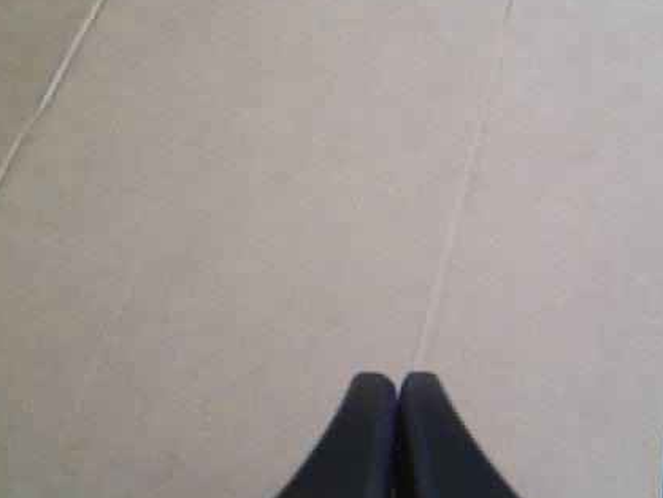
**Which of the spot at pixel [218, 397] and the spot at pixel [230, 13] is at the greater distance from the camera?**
The spot at pixel [230, 13]

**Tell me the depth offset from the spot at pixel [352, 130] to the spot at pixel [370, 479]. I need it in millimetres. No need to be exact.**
-259 mm

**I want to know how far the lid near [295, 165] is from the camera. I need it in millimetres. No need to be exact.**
340 mm

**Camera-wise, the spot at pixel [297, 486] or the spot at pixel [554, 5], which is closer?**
The spot at pixel [297, 486]

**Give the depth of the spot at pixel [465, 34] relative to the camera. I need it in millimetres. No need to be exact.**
366 mm

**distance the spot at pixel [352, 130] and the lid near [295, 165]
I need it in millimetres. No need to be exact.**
31 mm

